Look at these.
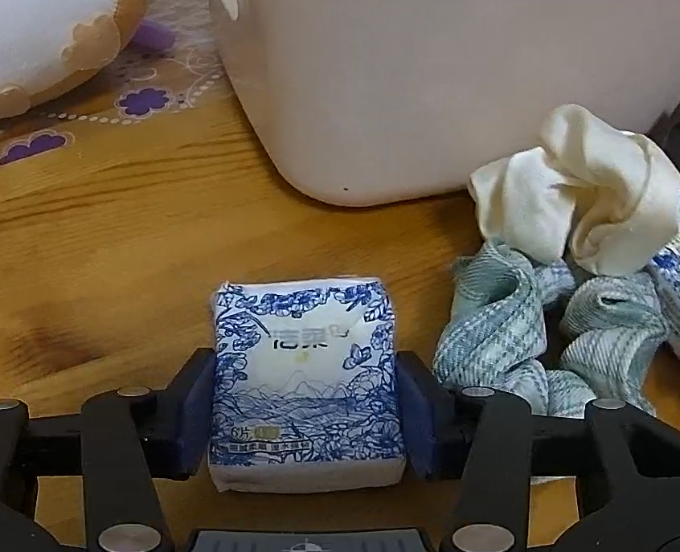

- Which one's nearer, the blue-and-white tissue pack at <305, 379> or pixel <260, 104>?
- the blue-and-white tissue pack at <305, 379>
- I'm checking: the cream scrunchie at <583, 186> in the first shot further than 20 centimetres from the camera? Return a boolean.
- false
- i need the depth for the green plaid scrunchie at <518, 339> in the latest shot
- around 14.8 centimetres
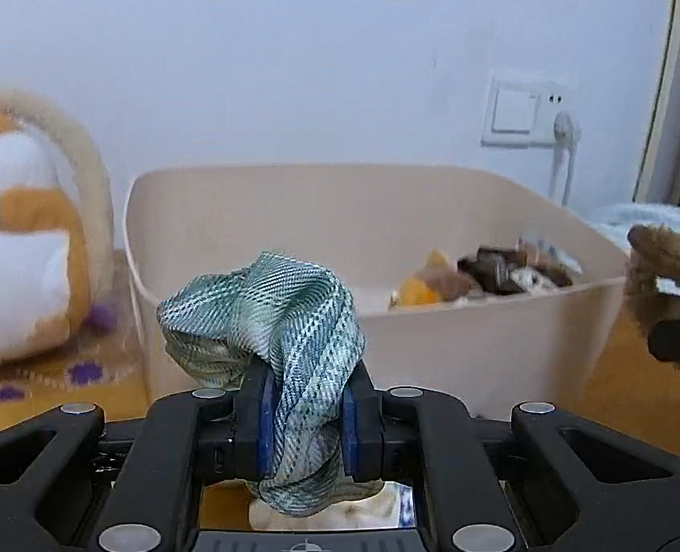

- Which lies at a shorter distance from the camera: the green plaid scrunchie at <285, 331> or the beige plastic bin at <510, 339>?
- the green plaid scrunchie
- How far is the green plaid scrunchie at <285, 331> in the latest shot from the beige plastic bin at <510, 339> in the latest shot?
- around 20.0 centimetres
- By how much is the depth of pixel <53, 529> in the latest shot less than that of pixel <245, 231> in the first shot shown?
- 14.8 centimetres
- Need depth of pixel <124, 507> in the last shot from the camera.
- around 6.8 centimetres
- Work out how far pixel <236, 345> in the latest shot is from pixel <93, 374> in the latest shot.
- around 28.6 centimetres
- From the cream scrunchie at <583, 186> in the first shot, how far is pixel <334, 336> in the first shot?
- around 8.1 centimetres
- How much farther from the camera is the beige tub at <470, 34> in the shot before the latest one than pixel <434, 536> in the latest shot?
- 10.3 centimetres
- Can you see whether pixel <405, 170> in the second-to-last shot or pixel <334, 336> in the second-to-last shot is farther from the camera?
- pixel <405, 170> in the second-to-last shot
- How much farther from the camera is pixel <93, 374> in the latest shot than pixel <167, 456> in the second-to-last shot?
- 28.1 centimetres
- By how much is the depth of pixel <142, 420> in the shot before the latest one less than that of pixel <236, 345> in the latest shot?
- 3.2 centimetres
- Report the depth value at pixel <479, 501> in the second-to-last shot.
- around 7.1 centimetres
